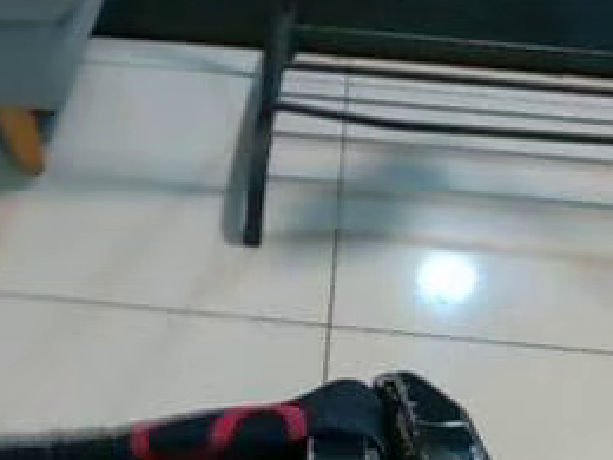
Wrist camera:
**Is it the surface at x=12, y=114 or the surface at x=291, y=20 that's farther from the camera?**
the surface at x=291, y=20

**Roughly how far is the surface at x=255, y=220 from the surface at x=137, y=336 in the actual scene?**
21.1 cm

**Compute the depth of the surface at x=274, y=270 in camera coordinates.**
115.4 cm

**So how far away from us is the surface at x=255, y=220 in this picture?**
117.2 cm

